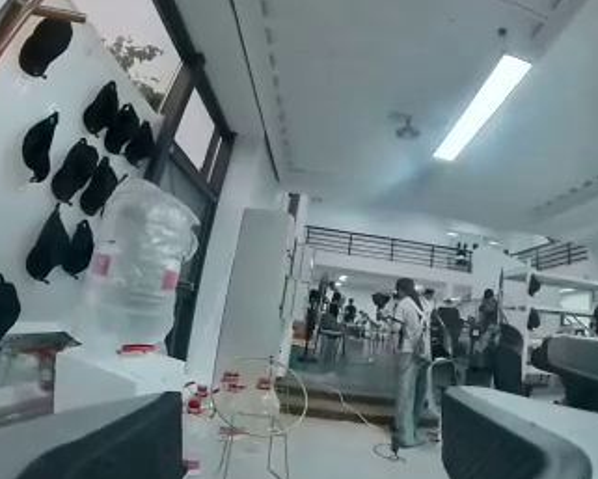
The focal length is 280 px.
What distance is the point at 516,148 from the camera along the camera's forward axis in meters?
2.35

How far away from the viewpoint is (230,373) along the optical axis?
6.311ft

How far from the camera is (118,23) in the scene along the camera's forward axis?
1.03 metres

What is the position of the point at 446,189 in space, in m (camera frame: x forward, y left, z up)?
(3.477, -1.959, 0.696)

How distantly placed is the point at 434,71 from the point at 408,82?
0.23m

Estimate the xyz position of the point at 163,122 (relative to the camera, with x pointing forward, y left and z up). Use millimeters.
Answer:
(1561, 819, 714)

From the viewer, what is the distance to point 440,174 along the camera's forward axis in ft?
10.40

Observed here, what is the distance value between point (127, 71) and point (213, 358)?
6.677 ft

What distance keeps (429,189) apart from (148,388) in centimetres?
381.9

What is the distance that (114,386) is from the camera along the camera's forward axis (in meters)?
0.57

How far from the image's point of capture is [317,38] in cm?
178.1

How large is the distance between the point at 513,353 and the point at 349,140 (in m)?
2.48

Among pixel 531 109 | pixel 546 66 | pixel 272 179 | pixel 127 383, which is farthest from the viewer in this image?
pixel 272 179

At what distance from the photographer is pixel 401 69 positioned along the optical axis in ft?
6.22

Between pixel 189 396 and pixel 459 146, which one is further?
pixel 459 146

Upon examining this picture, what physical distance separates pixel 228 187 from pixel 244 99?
2.524 feet

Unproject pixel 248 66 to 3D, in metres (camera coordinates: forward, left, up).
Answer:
(1.835, 0.362, 1.234)

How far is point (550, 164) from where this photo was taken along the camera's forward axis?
238.7 cm

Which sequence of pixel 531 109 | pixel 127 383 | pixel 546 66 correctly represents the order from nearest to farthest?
pixel 127 383 → pixel 546 66 → pixel 531 109

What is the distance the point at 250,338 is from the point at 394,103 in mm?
2327

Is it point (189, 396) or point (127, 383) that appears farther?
point (189, 396)

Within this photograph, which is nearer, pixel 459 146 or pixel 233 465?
pixel 233 465

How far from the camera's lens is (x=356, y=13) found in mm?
1530
